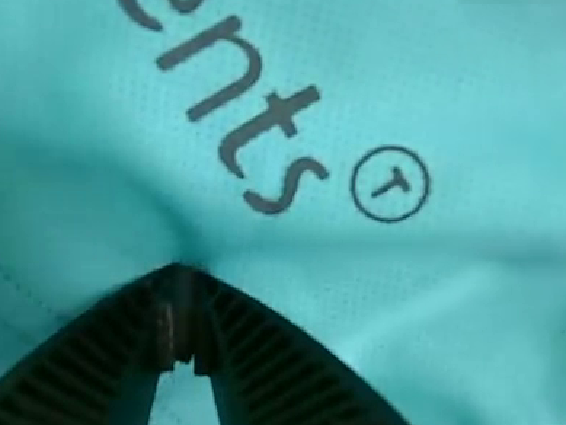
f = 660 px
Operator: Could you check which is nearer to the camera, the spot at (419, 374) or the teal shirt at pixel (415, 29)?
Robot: teal shirt at pixel (415, 29)
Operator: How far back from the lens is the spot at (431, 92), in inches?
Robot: 4.2
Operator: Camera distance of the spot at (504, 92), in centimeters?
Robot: 10.8
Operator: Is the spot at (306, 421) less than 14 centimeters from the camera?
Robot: yes
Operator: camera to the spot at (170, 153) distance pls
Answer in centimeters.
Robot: 10.6
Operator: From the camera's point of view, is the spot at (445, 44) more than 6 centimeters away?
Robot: yes
